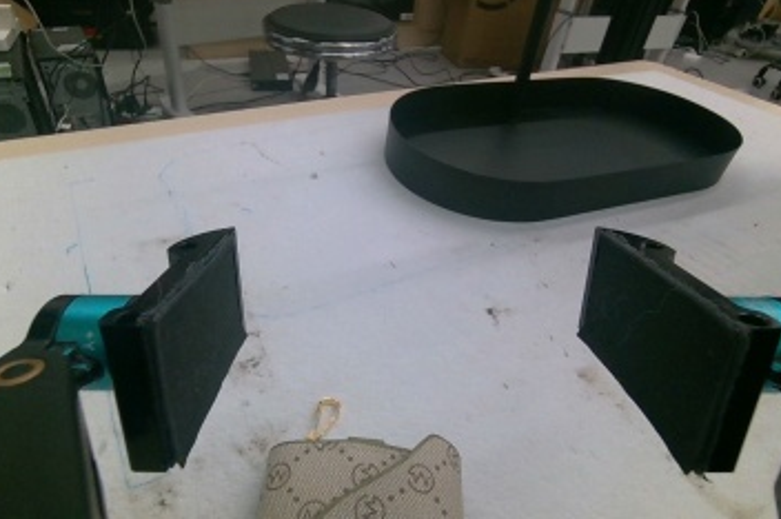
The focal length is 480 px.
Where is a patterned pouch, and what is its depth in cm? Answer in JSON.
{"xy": [367, 475], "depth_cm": 14.5}
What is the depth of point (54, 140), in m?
0.346
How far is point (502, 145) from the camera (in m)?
0.389
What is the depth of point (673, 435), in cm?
7.6
